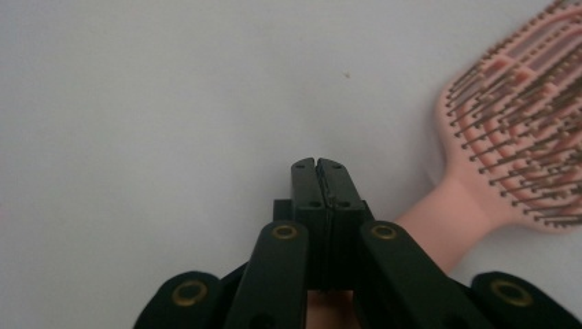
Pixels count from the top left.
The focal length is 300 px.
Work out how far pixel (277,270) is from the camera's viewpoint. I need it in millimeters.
54

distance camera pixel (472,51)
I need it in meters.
0.139

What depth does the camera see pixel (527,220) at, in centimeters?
9.9

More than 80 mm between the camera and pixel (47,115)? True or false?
true

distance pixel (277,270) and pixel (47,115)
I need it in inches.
4.7

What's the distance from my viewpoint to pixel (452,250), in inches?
3.6

